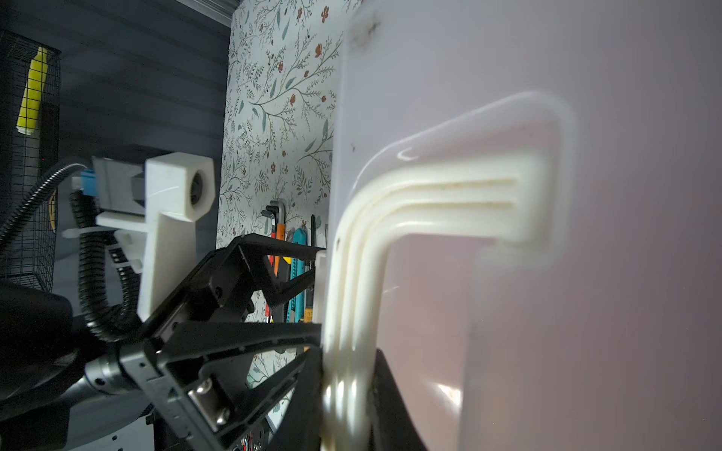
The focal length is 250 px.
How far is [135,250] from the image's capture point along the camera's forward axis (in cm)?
14.6

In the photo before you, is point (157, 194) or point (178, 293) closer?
point (157, 194)

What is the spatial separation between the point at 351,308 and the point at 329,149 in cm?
25.4

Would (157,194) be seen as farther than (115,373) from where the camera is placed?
No

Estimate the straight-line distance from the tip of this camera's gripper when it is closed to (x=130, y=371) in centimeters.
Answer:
11.1

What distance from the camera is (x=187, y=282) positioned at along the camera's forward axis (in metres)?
0.167

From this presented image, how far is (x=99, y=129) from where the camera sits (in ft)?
1.691

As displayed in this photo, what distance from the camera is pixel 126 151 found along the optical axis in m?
0.129

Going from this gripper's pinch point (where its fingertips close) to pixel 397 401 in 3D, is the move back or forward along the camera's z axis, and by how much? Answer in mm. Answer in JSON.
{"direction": "back", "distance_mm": 30}

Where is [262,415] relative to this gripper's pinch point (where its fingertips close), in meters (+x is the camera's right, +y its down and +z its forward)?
(-0.044, 0.046, 0.039)

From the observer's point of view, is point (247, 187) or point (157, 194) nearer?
point (157, 194)

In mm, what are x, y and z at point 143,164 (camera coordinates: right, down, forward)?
(-100, -25, 124)

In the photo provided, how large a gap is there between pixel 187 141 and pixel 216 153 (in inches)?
2.65

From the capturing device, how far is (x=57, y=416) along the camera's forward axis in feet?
0.545

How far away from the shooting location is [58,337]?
0.470ft

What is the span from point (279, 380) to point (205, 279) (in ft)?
0.249

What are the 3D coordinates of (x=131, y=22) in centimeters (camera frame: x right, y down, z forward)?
(-45.1, -38.6, 52.6)

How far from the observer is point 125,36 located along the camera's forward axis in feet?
1.714

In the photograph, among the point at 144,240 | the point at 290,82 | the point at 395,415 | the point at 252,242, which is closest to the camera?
the point at 395,415

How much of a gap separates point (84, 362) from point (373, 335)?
0.189m

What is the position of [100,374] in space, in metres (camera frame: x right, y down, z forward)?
(-0.148, 0.087, 0.152)

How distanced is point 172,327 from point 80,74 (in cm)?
63.0

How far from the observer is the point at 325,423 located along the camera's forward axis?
0.209 ft

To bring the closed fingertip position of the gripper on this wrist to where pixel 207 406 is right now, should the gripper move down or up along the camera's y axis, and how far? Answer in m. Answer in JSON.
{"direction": "down", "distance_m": 0.035}

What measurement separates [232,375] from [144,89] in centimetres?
66.5

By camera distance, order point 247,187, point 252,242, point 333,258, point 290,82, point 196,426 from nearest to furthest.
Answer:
1. point 333,258
2. point 196,426
3. point 252,242
4. point 290,82
5. point 247,187

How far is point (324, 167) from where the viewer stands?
0.315m
